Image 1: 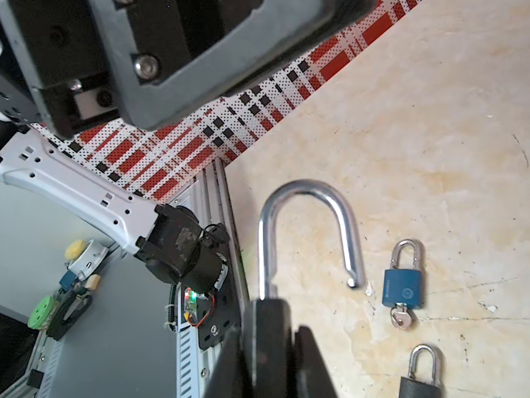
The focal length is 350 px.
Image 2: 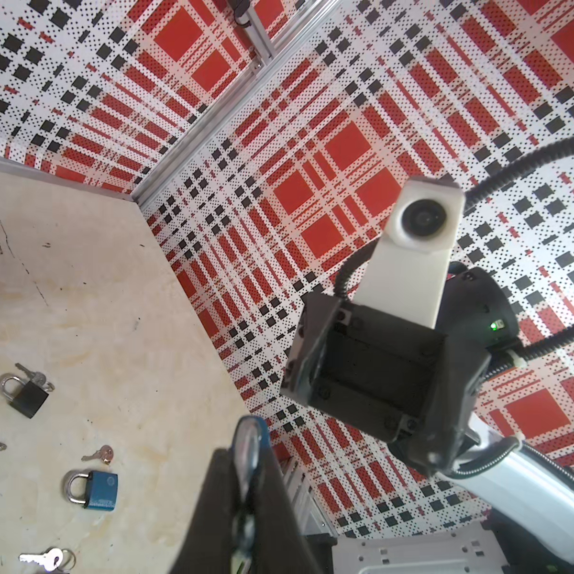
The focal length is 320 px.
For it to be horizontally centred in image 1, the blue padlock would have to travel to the left.
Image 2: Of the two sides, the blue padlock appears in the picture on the left.
